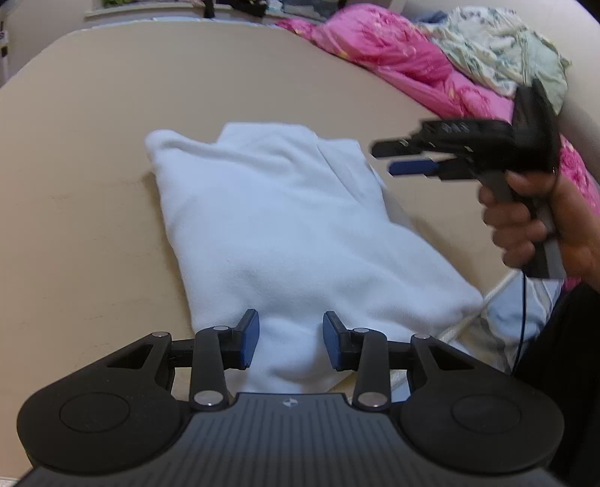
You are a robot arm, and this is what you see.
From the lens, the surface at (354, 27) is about 95.0 centimeters away.
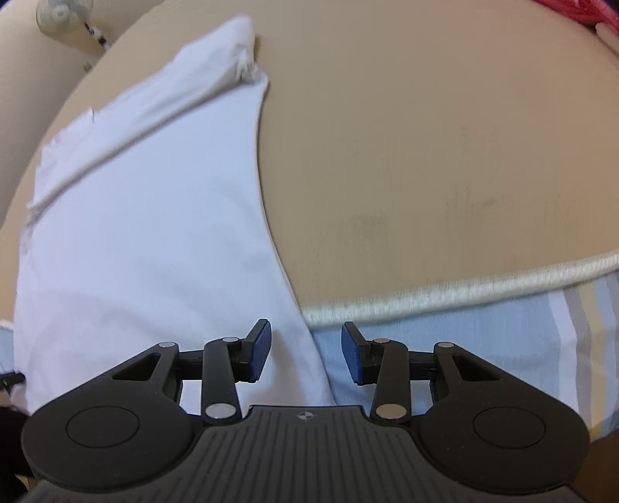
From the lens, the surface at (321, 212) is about 19.5 centimeters away.
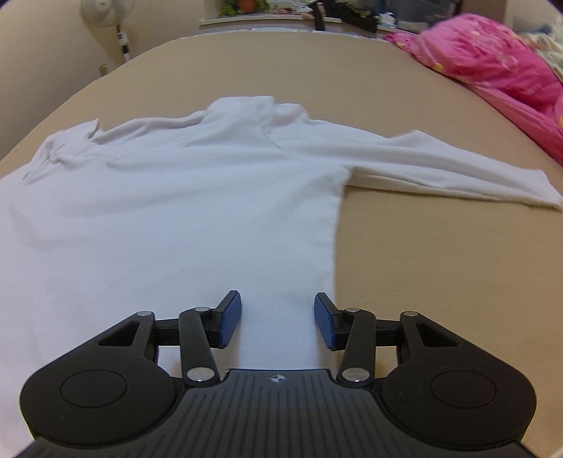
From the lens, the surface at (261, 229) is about 21.4 centimeters away.
